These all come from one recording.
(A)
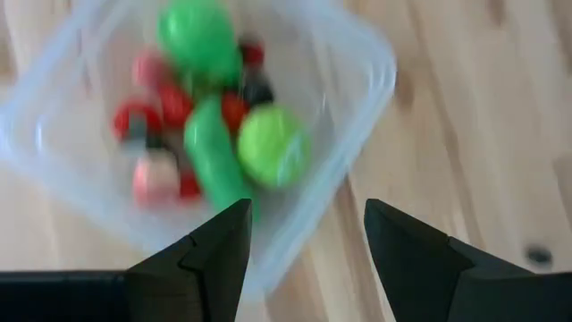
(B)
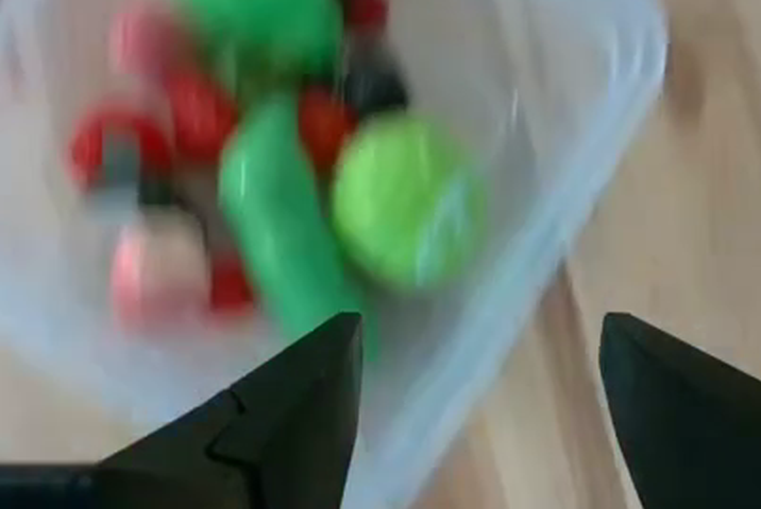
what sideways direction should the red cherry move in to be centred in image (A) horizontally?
Right

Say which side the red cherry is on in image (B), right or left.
Left

